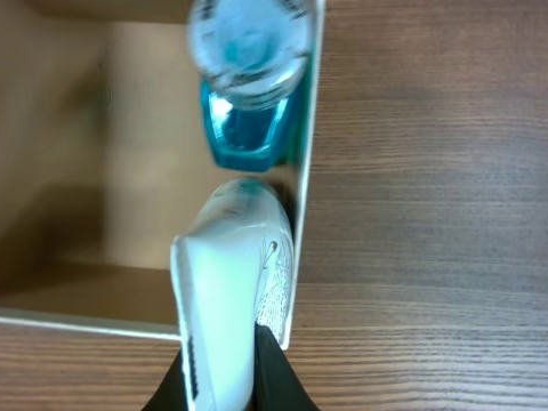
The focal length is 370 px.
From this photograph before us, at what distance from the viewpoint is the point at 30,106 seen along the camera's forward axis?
0.765ft

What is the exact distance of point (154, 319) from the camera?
196 mm

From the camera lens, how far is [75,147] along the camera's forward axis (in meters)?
0.264

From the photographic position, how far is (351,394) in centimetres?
30.0

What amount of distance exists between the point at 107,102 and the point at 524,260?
0.330m

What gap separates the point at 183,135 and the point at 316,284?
151mm

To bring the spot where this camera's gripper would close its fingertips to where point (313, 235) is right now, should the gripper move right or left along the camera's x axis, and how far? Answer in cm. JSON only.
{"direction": "right", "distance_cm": 3.8}

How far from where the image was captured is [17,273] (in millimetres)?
232

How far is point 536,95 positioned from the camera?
0.905 feet

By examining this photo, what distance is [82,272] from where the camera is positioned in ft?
0.851

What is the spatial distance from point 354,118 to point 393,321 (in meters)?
0.157

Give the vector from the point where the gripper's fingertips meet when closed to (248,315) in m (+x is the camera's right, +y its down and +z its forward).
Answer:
(0.004, -0.013, -0.022)

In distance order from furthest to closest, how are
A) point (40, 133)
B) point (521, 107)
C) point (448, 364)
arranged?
point (448, 364) > point (521, 107) > point (40, 133)

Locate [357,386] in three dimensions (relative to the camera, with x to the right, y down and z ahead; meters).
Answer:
(0.066, 0.143, 0.299)

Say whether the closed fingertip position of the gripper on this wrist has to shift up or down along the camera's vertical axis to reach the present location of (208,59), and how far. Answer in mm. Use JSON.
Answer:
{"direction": "up", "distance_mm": 73}

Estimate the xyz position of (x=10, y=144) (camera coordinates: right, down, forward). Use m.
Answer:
(-0.165, -0.038, 0.217)

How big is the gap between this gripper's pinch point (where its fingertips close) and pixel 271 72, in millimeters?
70

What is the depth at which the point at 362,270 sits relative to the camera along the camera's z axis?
0.287m

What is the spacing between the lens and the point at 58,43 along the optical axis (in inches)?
9.92

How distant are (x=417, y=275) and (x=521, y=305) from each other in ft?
0.268

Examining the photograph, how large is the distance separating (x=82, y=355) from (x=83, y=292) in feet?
0.342

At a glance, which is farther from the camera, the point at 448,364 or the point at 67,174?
the point at 448,364

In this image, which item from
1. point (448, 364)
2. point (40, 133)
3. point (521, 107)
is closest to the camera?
point (40, 133)

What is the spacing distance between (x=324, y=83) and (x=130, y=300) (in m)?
0.196

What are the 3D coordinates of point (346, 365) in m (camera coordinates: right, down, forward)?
(0.056, 0.126, 0.297)

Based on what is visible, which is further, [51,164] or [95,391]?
[95,391]

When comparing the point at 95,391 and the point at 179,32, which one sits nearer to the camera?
the point at 179,32
